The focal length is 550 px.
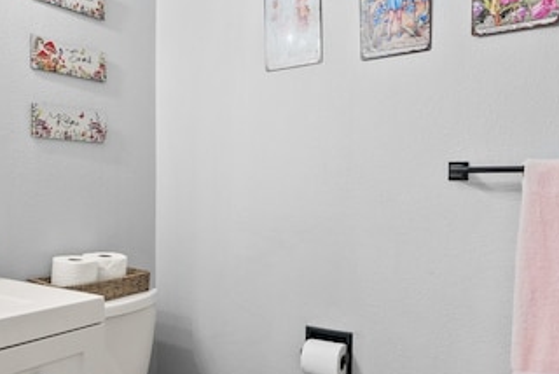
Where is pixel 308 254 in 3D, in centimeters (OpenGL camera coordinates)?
(9, -23, -188)

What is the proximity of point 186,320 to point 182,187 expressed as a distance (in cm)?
52

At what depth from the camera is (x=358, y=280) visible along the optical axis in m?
1.80

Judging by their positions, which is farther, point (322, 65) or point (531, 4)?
point (322, 65)

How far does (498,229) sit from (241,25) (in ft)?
3.55

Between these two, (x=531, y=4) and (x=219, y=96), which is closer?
(x=531, y=4)

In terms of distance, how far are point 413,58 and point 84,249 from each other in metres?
1.24

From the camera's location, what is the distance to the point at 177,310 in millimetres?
2154

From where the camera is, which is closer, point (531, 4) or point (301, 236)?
point (531, 4)

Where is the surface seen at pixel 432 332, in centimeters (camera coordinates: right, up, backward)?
(44, -43, -169)

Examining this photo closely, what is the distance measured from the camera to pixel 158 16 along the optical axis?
217cm

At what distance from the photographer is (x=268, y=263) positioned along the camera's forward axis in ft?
6.41

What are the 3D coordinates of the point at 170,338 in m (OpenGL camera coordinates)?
(-0.45, -0.61, -2.17)

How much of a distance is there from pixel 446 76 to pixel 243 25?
732 mm

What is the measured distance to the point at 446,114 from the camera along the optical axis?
5.49 ft

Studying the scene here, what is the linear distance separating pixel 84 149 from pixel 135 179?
27 cm

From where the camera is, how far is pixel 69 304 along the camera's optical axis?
1191mm

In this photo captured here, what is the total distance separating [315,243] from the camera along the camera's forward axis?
1.87 metres

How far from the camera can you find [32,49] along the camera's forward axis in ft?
5.45

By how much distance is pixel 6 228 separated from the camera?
159 cm

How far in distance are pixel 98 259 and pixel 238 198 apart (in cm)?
56
